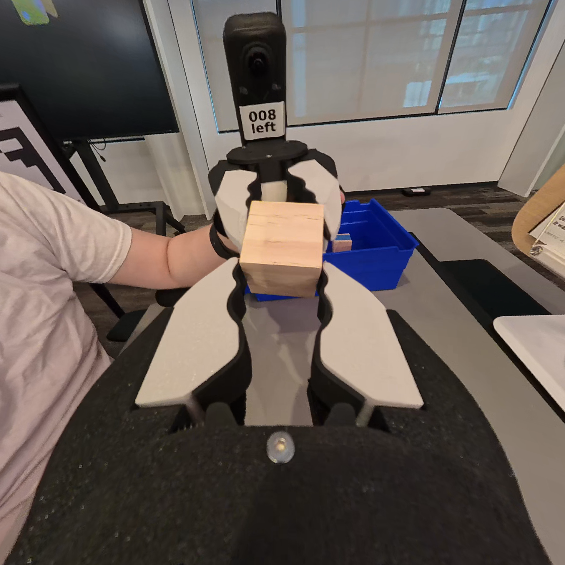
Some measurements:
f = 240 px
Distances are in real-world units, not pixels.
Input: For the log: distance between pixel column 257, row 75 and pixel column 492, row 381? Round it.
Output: approx. 42 cm
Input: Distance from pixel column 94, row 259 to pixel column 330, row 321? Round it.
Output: approx. 43 cm
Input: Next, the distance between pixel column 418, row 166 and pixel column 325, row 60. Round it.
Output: approx. 146 cm
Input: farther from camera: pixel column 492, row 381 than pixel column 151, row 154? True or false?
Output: false
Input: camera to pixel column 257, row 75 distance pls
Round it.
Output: approx. 18 cm
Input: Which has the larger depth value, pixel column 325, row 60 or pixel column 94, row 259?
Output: pixel column 325, row 60
